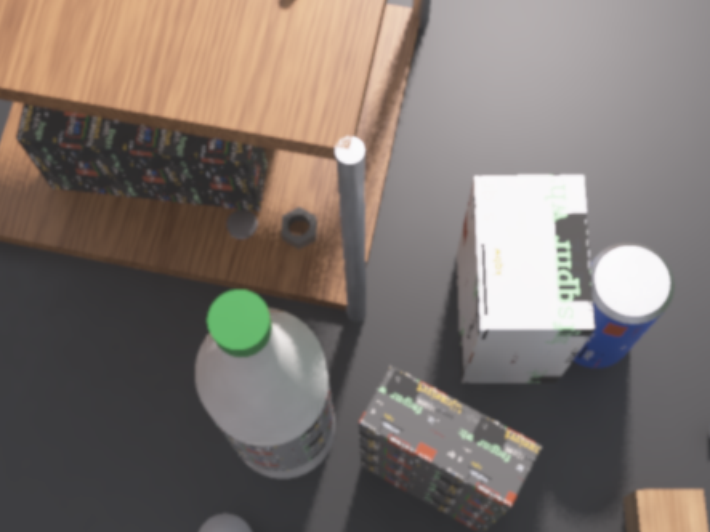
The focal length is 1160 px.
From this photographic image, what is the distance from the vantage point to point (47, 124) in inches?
31.31

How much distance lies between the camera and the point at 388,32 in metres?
0.92

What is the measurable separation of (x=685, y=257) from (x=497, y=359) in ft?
0.63

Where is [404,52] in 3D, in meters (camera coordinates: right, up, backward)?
(0.039, 0.168, -0.915)

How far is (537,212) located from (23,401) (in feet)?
1.33

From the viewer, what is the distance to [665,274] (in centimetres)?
73.5

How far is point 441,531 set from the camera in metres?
0.82

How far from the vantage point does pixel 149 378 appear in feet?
2.81

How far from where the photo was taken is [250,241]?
0.87m

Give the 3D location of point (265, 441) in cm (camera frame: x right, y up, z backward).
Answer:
(-5.2, -10.2, -67.3)

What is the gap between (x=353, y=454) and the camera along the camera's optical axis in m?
0.84

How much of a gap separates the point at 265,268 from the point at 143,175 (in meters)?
0.11

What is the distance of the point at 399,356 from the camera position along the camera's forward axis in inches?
33.79
